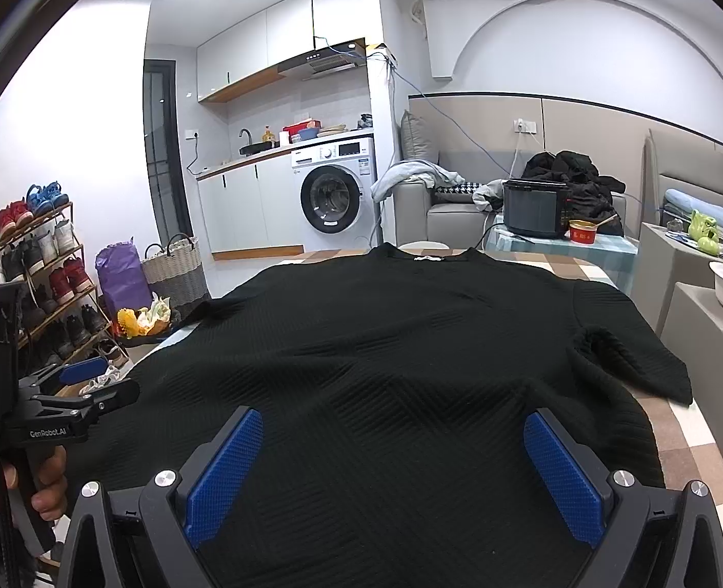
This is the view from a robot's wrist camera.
* **estimated 3D distance, point (295, 216) to point (395, 110):** 127 centimetres.
* **lens-to-point (285, 103) distance:** 280 centimetres.
* **point (285, 103) to point (254, 157) straight line:** 72 centimetres.
* **distance point (456, 193) to point (318, 106):** 177 centimetres.
